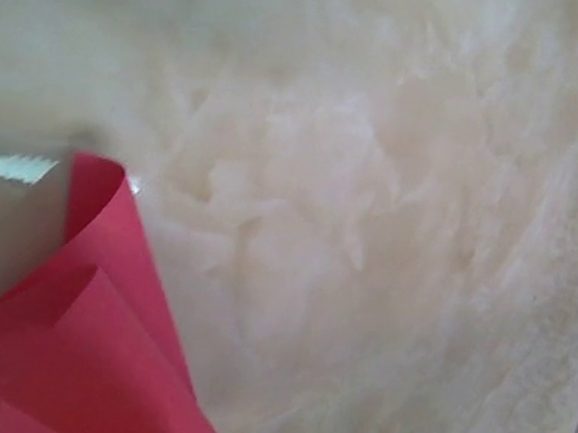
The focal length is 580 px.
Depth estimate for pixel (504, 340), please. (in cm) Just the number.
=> 31.4
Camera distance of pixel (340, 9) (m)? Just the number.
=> 0.154
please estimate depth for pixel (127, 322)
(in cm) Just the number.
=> 11.4
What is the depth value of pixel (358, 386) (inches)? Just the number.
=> 8.1
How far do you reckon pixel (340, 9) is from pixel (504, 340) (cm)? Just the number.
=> 22.8
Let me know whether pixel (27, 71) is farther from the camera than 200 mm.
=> no
